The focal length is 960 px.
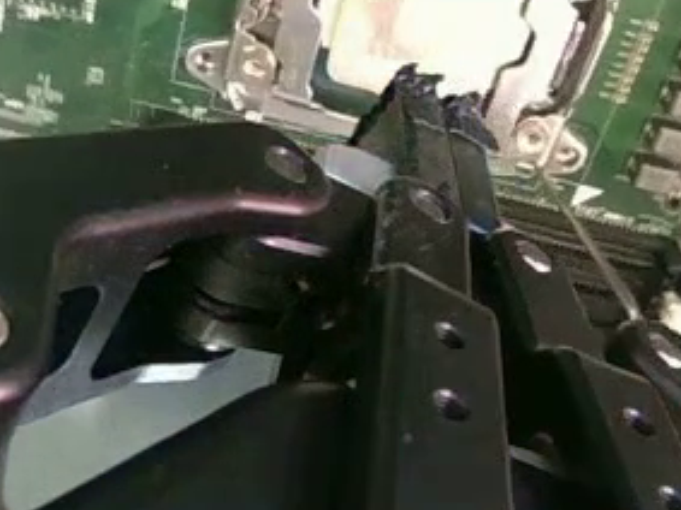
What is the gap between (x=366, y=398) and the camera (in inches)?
3.26

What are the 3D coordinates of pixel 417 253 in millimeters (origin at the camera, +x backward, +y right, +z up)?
(-109, 9, 0)

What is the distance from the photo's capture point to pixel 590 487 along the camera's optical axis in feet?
0.283

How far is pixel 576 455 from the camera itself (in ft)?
0.299

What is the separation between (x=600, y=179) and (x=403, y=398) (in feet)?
0.583

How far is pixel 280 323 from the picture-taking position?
0.112 m

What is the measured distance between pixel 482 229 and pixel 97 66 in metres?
0.138

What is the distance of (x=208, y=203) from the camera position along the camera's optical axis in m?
0.098

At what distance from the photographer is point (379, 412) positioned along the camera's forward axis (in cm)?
7.9

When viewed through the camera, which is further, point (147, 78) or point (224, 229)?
point (147, 78)

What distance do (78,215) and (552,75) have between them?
0.160 m

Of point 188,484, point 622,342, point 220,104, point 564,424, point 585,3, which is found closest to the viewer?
point 188,484

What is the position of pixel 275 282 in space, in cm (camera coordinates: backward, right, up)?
(-10.9, -0.7, -0.3)

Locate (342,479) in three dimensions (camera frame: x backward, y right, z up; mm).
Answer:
(-77, 0, -18)

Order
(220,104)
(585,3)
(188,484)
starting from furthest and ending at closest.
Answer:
1. (220,104)
2. (585,3)
3. (188,484)

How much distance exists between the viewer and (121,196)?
9.1 cm

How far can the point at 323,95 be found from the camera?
228mm

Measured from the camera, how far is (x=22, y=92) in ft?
0.778

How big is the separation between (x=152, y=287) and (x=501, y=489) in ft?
0.160

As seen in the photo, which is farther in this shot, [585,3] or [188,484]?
[585,3]

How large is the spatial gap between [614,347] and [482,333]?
0.028 metres
